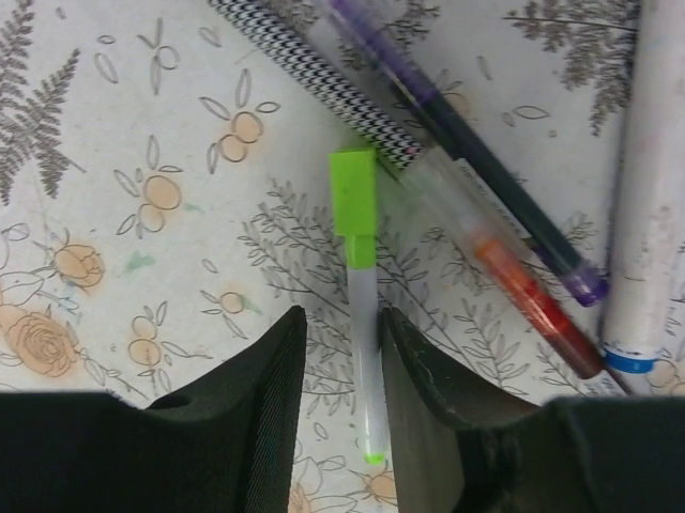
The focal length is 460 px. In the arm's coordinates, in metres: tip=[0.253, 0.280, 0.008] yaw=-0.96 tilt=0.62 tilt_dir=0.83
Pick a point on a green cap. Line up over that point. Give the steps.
Green cap: at (352, 162)
Where the gripper would land: (345, 312)
Gap right in the picture ≈ 0.004 m
Gap up in the picture ≈ 0.050 m
Picture right, in the arm's axes = (cos(yaw), sin(yaw)) = (cos(-0.96), sin(-0.96)) = (0.574, -0.819)
Picture up, in the arm's axes = (-sin(yaw), cos(yaw)) = (0.819, 0.574)
Move = gap right × picture right + gap up × picture up = 0.004 × (0.574, -0.819) + 0.050 × (0.819, 0.574) = (0.043, 0.025) m
New position = tip + move = (0.253, 0.280) + (0.043, 0.025) = (0.296, 0.305) m
Distance to move = √(0.043² + 0.025²) = 0.050 m
Lined up already (within 0.02 m)? 0.050 ≥ 0.02, so no
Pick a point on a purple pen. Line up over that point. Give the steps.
Purple pen: at (415, 90)
Where the gripper would land: (345, 312)
Gap right in the picture ≈ 0.021 m
Gap up in the picture ≈ 0.068 m
Picture right, in the arm's axes = (cos(yaw), sin(yaw)) = (cos(-0.96), sin(-0.96)) = (0.574, -0.819)
Picture up, in the arm's axes = (-sin(yaw), cos(yaw)) = (0.819, 0.574)
Move = gap right × picture right + gap up × picture up = 0.021 × (0.574, -0.819) + 0.068 × (0.819, 0.574) = (0.068, 0.022) m
New position = tip + move = (0.253, 0.280) + (0.068, 0.022) = (0.321, 0.302) m
Distance to move = √(0.068² + 0.022²) = 0.071 m
Lined up already (within 0.02 m)? 0.071 ≥ 0.02, so no
